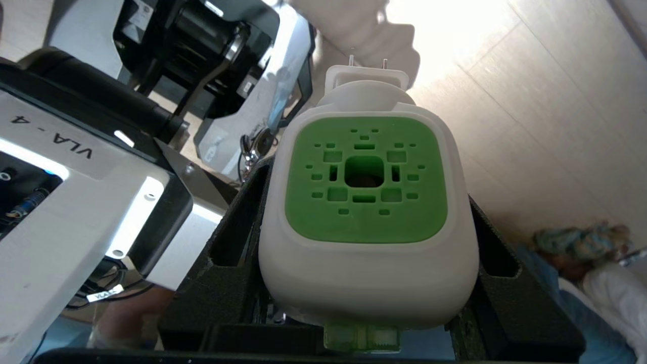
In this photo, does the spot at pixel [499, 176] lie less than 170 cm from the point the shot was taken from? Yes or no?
Yes.
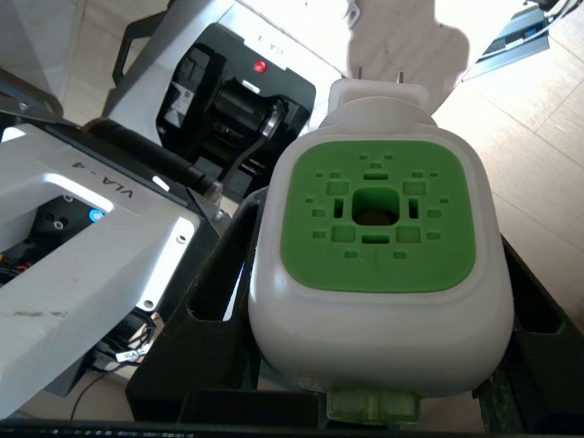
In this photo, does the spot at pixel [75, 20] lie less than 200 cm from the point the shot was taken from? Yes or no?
Yes.
